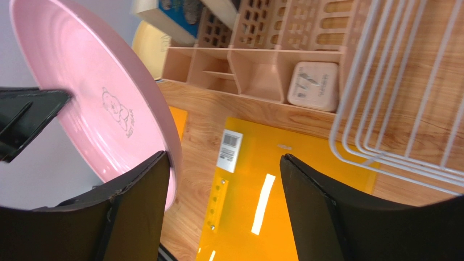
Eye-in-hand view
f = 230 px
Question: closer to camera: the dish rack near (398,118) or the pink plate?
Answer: the pink plate

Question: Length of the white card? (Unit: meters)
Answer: 0.070 m

